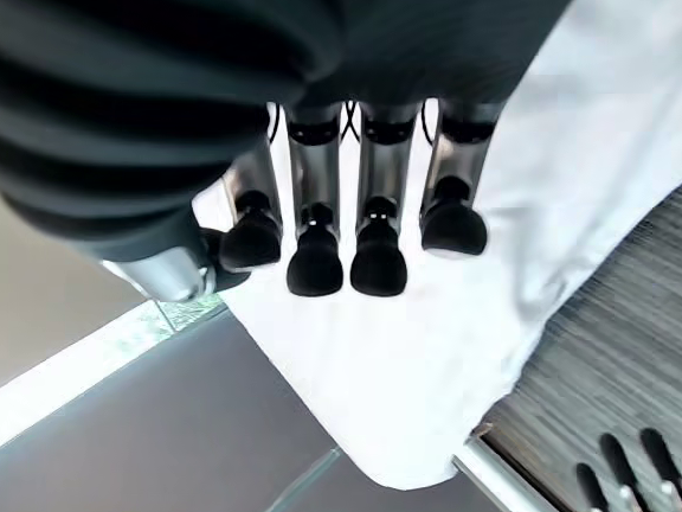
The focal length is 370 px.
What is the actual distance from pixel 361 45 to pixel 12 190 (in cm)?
7.3

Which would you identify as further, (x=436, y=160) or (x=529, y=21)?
(x=436, y=160)

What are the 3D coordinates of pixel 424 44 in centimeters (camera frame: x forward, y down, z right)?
(7.2, -3.9, 1.5)

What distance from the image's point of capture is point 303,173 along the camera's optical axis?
0.141 meters

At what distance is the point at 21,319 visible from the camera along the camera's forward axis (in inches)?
39.36

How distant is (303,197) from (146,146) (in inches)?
3.32

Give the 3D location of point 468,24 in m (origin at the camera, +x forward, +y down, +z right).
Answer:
(0.070, -0.041, 0.022)

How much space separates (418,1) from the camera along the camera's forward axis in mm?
69

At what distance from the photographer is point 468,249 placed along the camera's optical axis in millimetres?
124

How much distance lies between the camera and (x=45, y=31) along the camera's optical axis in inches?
1.75

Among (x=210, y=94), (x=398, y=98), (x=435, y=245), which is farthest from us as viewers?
(x=435, y=245)

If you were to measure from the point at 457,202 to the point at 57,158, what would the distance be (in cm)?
11.1

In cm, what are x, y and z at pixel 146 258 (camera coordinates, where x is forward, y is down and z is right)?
(11.3, 0.1, -5.9)

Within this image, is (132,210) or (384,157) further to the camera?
(384,157)

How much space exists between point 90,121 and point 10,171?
0.094 feet

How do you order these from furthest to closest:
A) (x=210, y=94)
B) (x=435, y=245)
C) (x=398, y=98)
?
(x=435, y=245), (x=398, y=98), (x=210, y=94)

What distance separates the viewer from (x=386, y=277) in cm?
12.8

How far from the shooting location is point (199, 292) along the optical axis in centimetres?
13.6

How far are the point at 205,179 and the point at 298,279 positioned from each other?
59 millimetres

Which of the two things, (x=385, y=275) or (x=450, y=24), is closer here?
(x=450, y=24)

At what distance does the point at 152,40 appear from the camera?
48 millimetres

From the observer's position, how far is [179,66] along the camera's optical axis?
0.052m
